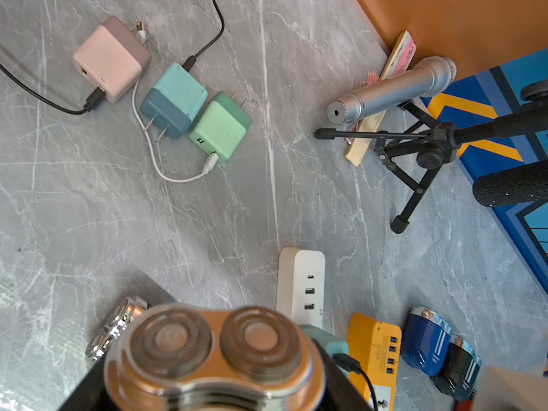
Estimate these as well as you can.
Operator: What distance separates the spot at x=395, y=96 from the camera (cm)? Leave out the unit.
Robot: 37.1
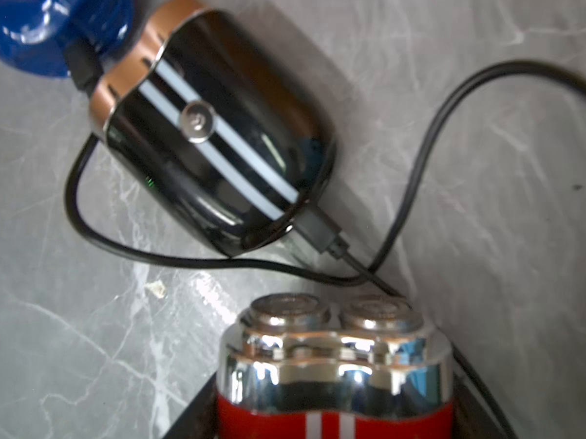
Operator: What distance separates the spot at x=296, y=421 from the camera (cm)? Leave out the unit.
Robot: 6.8
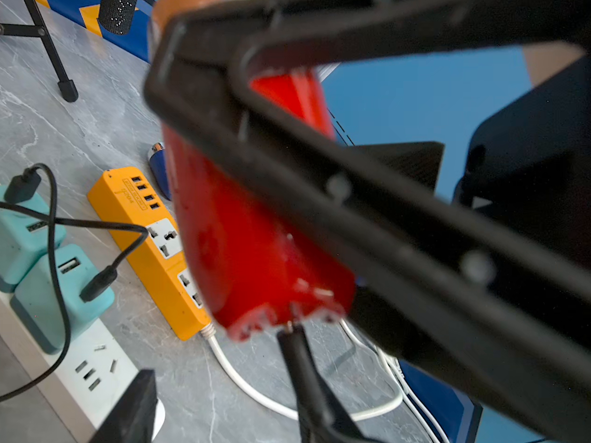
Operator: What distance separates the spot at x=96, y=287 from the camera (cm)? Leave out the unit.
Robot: 14.4
